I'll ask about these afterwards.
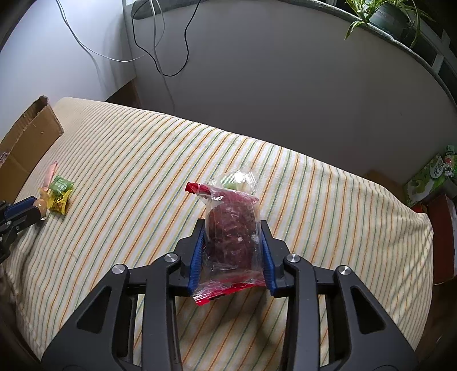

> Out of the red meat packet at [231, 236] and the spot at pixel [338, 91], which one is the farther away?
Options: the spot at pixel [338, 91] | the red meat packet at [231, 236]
the spot at pixel [338, 91]
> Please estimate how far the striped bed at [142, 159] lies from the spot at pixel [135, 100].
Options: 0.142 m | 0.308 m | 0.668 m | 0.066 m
0.668 m
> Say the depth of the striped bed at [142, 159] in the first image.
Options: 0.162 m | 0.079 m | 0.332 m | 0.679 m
0.162 m
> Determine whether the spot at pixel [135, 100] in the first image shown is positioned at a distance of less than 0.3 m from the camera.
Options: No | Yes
No
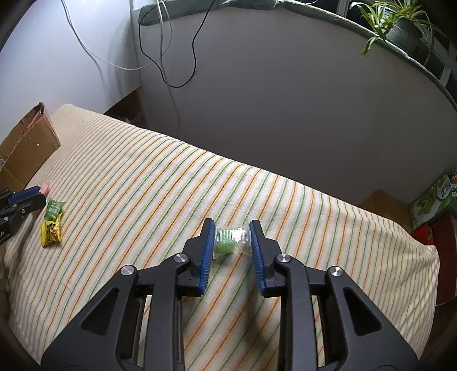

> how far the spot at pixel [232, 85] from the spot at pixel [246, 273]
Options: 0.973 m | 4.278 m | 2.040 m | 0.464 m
0.464 m
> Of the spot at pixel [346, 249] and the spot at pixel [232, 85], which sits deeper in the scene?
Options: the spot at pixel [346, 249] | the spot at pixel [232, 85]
the spot at pixel [232, 85]
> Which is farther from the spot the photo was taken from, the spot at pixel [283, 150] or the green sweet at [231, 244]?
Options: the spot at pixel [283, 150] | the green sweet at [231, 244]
the spot at pixel [283, 150]
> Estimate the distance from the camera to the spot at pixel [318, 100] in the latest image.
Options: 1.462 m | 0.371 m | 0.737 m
0.371 m
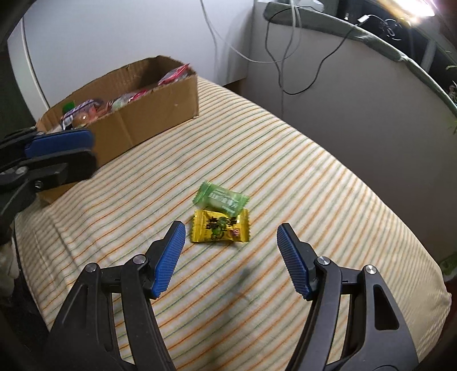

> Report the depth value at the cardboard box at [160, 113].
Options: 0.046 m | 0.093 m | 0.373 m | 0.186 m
0.186 m
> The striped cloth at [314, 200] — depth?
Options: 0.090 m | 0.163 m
0.163 m
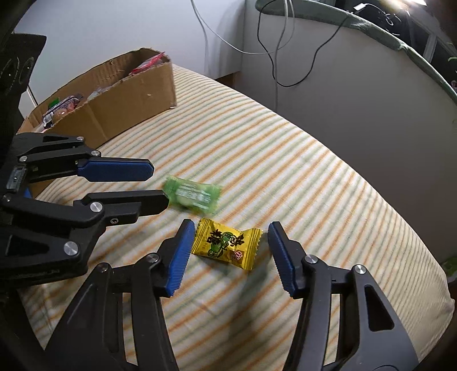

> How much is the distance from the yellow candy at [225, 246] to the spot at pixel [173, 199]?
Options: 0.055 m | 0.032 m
0.055 m
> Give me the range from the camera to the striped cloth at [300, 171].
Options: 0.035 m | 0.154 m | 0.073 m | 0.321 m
0.154 m
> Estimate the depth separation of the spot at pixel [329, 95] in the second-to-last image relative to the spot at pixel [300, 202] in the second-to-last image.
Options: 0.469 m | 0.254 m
0.254 m
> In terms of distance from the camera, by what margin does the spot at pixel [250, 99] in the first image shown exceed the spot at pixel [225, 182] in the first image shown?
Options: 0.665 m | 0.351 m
0.351 m
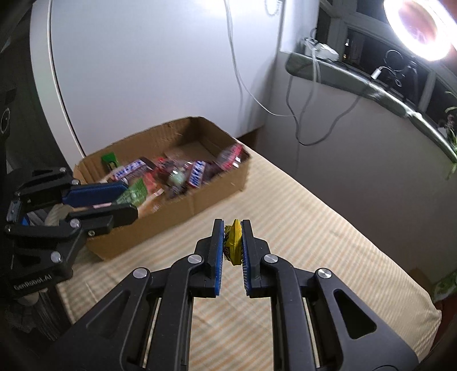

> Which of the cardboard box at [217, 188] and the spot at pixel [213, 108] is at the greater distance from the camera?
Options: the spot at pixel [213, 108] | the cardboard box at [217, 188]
the spot at pixel [213, 108]
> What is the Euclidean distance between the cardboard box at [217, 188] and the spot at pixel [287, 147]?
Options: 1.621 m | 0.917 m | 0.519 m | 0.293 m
0.519 m
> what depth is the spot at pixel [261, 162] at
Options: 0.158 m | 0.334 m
0.334 m
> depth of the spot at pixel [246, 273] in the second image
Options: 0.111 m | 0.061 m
0.111 m
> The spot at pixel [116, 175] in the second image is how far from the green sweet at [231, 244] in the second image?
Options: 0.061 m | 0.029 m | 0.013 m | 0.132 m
0.132 m
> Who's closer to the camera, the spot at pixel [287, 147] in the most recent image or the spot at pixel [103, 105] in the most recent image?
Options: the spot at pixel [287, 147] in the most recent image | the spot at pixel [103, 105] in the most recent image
the spot at pixel [103, 105] in the most recent image
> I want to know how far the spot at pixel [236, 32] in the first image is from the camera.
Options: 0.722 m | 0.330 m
0.330 m
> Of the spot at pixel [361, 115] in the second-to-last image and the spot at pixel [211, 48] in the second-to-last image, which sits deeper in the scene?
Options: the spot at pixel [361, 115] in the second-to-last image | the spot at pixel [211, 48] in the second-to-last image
the spot at pixel [211, 48] in the second-to-last image
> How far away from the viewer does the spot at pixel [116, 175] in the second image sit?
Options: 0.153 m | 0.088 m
0.153 m
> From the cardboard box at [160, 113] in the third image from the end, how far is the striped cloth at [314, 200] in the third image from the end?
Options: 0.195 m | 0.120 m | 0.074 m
0.195 m
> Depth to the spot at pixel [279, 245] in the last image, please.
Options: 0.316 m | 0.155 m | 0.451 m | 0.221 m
0.221 m
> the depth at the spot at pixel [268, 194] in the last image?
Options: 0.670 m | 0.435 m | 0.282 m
0.282 m
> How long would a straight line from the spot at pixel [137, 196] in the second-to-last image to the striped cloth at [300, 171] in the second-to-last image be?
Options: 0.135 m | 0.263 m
0.135 m
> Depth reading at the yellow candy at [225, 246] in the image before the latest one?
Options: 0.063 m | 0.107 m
0.107 m
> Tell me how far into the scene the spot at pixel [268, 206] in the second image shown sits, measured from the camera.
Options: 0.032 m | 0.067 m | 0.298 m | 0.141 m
0.141 m
